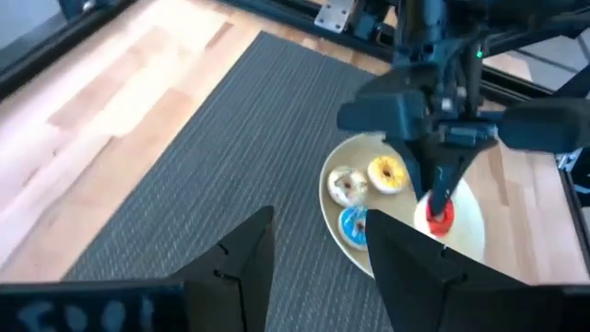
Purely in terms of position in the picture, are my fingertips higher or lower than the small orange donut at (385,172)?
The fingertips are lower in the picture.
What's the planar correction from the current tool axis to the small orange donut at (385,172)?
Shift 0.103 m right and 0.081 m down.
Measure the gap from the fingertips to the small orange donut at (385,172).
0.294 m in a straight line.
